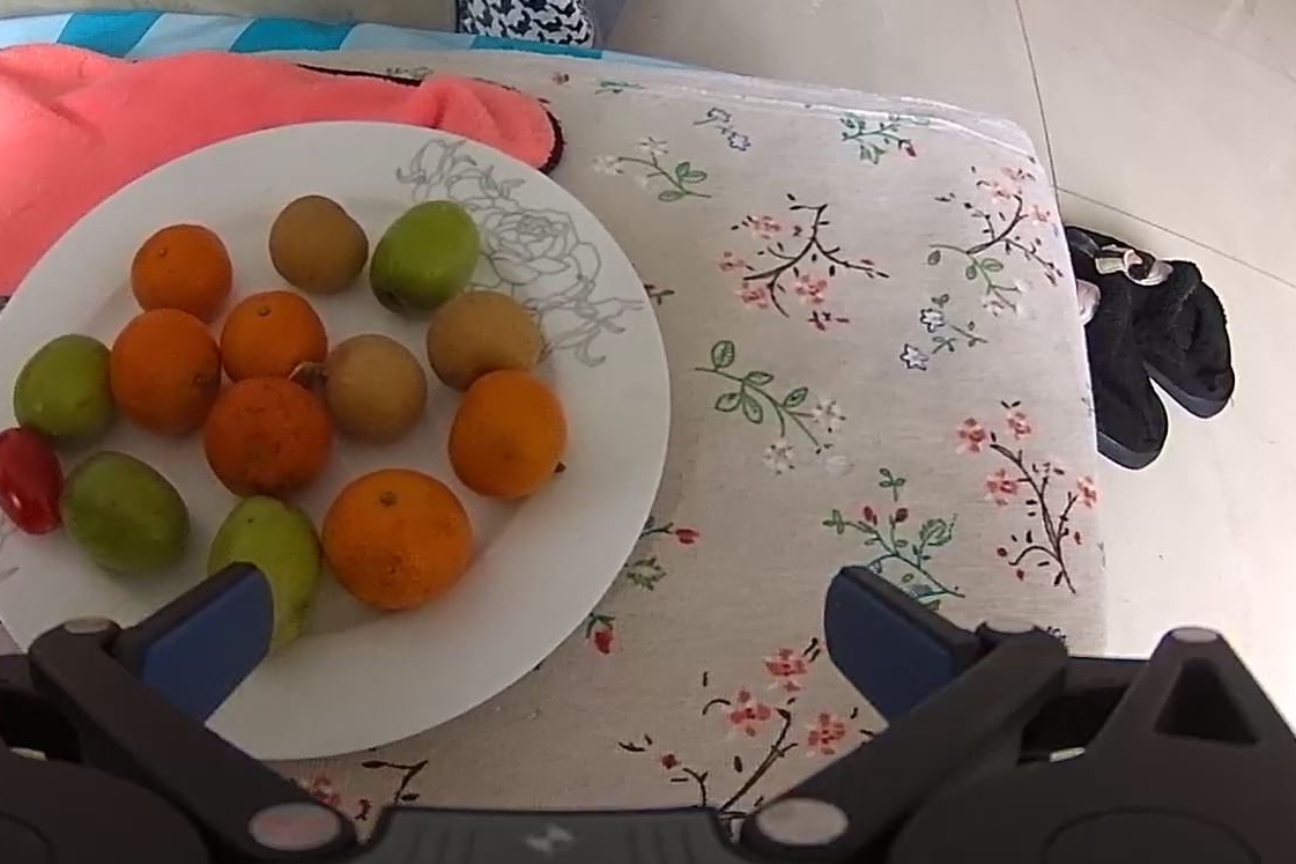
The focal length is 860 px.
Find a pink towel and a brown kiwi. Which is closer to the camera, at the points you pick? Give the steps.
Pink towel: pixel (9, 148), depth ≈ 26.9 cm
Brown kiwi: pixel (478, 331), depth ≈ 22.3 cm
Compare the depths: 22.3 < 26.9
Answer: brown kiwi
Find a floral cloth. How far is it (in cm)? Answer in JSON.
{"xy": [857, 285], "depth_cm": 27.3}
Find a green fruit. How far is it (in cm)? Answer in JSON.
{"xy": [125, 509], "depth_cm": 19.1}
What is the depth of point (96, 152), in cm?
27.3
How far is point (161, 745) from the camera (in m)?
0.064
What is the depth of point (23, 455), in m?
0.195
